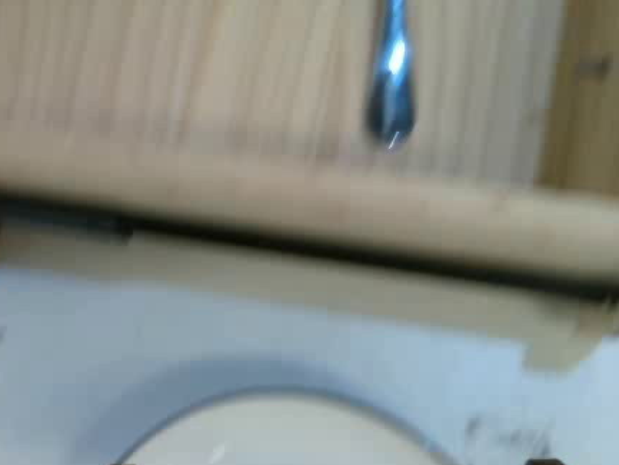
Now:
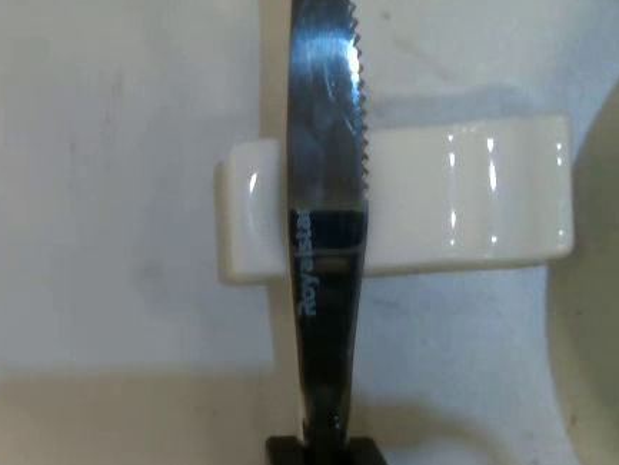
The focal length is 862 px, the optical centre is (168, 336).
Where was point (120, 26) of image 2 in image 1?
out of view
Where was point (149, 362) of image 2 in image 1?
out of view
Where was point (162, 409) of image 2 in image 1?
out of view
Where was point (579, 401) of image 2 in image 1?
out of view
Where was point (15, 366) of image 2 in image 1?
out of view
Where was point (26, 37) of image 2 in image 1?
out of view
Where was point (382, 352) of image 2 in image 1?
out of view
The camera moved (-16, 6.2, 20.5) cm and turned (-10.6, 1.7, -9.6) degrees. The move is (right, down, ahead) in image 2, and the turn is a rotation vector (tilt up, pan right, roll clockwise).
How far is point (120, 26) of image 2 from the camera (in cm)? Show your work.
Match in image 1: out of view, so can't triangulate
Depth by eye ≈ 21.4 cm
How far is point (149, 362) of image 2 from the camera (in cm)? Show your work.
Match in image 1: out of view, so can't triangulate
Depth by eye ≈ 21.4 cm
